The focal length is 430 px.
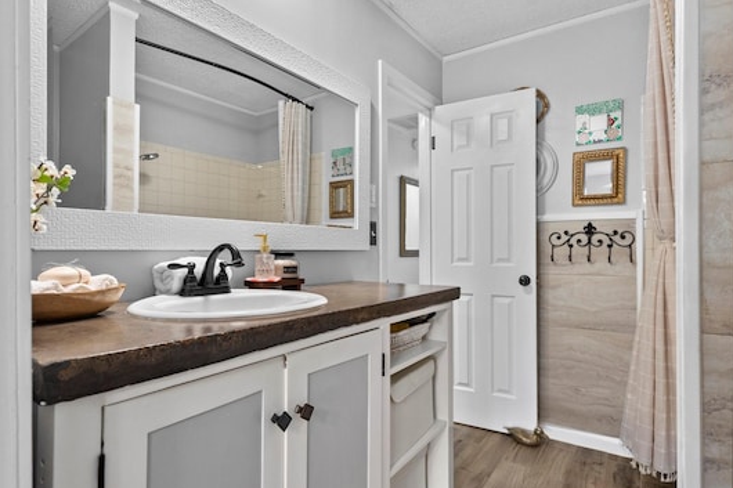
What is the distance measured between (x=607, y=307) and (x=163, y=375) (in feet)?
7.80

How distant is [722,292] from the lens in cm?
96

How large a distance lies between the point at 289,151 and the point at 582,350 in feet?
6.47

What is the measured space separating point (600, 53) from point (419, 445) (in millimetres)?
2355

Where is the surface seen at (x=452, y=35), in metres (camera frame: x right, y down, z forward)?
(0.54, -1.32, 2.74)

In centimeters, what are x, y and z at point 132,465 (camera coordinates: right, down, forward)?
(-37, 35, 68)

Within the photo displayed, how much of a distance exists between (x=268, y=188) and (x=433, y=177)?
150 centimetres

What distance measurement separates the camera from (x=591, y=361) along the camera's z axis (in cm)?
245

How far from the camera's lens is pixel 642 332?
2.00 meters

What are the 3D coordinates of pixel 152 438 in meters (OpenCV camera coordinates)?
(-0.36, 0.33, 0.72)

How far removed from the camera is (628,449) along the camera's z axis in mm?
2163

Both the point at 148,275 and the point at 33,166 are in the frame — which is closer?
the point at 33,166

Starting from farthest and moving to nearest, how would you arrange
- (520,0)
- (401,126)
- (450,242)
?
(401,126), (450,242), (520,0)

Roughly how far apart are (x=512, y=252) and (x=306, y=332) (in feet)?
6.31

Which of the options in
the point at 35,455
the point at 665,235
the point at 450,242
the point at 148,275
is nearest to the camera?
the point at 35,455

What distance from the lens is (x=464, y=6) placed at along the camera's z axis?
2.41m

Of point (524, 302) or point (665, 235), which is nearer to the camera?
point (665, 235)

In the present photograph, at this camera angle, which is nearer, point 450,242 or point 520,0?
point 520,0

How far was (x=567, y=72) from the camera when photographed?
2.59 meters

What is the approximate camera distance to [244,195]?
5.18 ft

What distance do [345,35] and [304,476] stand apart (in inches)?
75.2

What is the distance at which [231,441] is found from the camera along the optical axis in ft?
2.77

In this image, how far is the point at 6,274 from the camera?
0.33 meters
